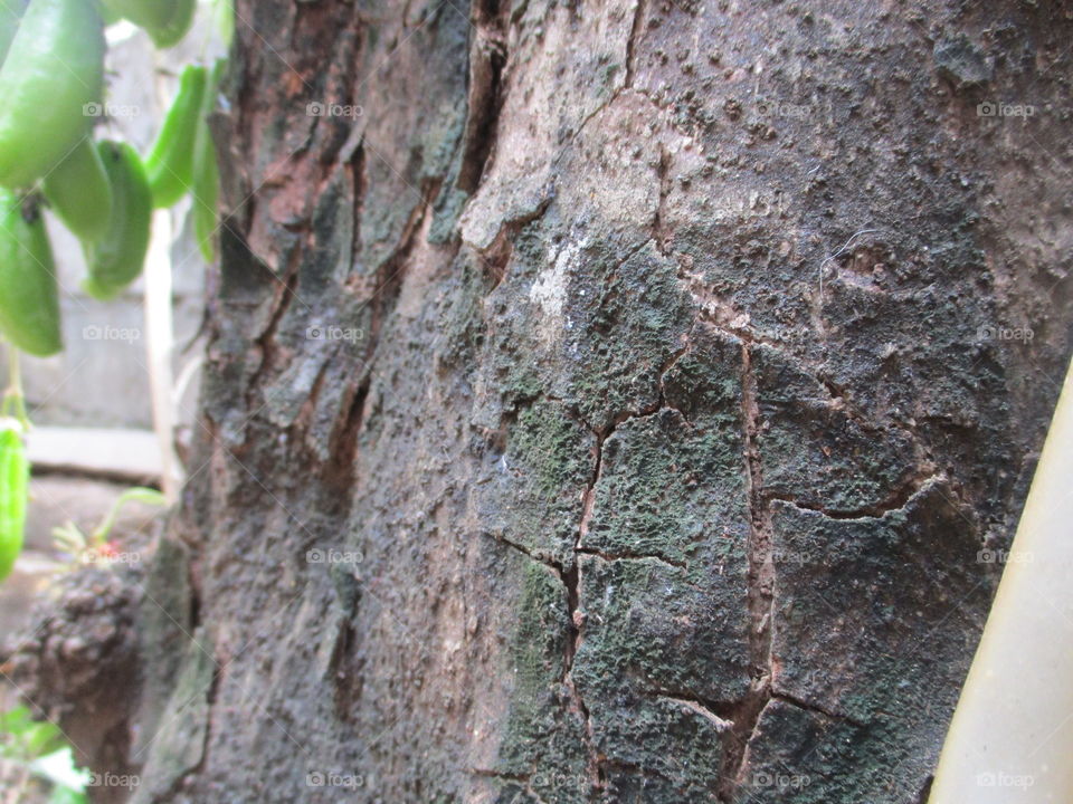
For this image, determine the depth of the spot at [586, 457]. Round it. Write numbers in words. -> Nineteen centimetres
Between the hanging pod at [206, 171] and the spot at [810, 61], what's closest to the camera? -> The spot at [810, 61]
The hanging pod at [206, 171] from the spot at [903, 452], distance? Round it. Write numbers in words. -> Twenty-two centimetres
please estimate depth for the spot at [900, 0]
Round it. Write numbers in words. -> Eighteen centimetres
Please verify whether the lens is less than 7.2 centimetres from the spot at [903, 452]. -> No
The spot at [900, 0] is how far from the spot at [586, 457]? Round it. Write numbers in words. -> Nine centimetres
